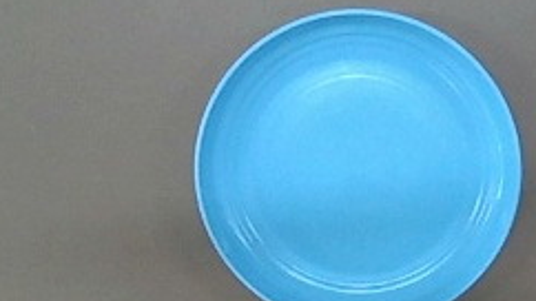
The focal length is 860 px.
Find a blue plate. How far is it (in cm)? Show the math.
Pixel: (359, 144)
Endpoints: (244, 282), (470, 56)
Span in the image = sqrt((470 - 244)^2 + (282 - 56)^2) = 320 px
True span ≈ 19.5 cm
Depth = focal length * true span / span in the image = 860 * 19.5 / 320 = 52.4 cm
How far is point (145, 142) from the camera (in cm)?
53.9
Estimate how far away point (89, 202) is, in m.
0.547
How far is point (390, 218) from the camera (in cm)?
54.4
